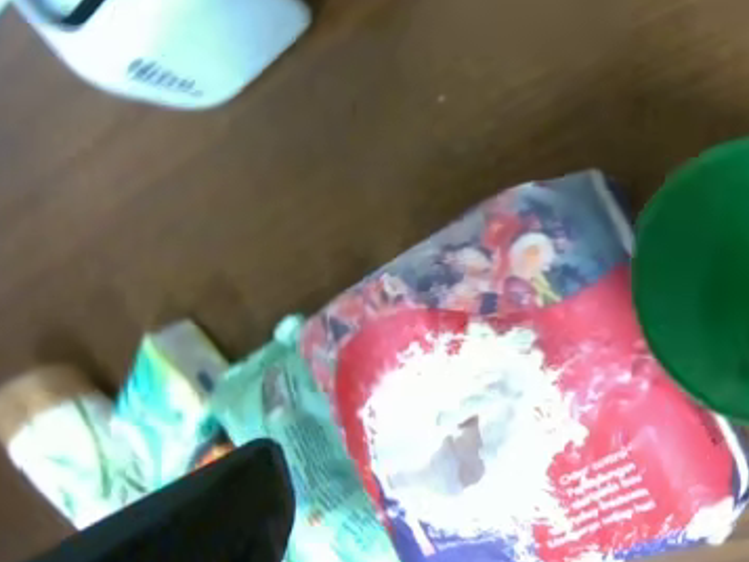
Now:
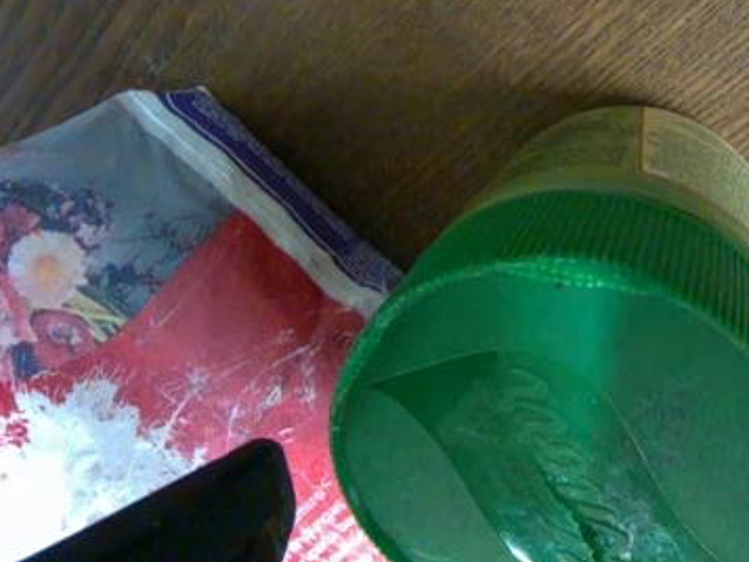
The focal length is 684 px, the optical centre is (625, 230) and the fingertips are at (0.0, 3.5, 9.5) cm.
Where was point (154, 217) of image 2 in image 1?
[595, 246]
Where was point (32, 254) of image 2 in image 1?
[529, 243]
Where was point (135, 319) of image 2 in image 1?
[565, 301]
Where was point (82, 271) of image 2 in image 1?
[549, 262]
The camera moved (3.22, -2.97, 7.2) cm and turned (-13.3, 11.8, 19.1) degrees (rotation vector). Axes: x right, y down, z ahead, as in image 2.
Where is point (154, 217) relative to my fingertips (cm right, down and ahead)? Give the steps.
Same point in image 1: (595, 246)
Lens distortion: small
Corrected for the turn = (595, 246) rotated by (13.3, -11.8, -19.1) degrees = (431, 119)
Parallax in x = 431 − 154 = 277 px
Pixels from centre = 431 − 625 = -194 px
Depth = (focal length × move right − pixels from centre × move ahead) / parallax = (684 × 3.22 − (-194) × 7.2) / 277 = (2202.48 − (-1396.8)) / 277 = 3599.28 / 277 = 13.0 cm
Right of the camera ≈ -9.1 cm
Down from the camera ≈ -0.3 cm
From the fingertips = (right, down, depth) − fingertips = (-9.1, -0.3, 13.0) − (0.0, 3.5, 9.5) = (-9.1, -3.8, 3.5) cm
Would closing now pinch that exact spot? no
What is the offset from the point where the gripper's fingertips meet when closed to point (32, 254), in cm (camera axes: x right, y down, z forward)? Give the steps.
Same point in image 1: (529, 243)
Lens distortion: small
Corrected for the turn = (529, 243) rotated by (13.3, -11.8, -19.1) degrees = (361, 139)
Parallax in x = 361 − 32 = 329 px
Pixels from centre = 361 − 625 = -264 px
Depth = (focal length × move right − pixels from centre × move ahead) / parallax = (684 × 3.22 − (-264) × 7.2) / 329 = (2202.48 − (-1900.8)) / 329 = 4103.28 / 329 = 12.5 cm
Right of the camera ≈ -11.0 cm
Down from the camera ≈ 0.5 cm
From the fingertips = (right, down, depth) − fingertips = (-11.0, 0.5, 12.5) − (0.0, 3.5, 9.5) = (-11.0, -3.0, 3.0) cm
Would closing now pinch that exact spot? no
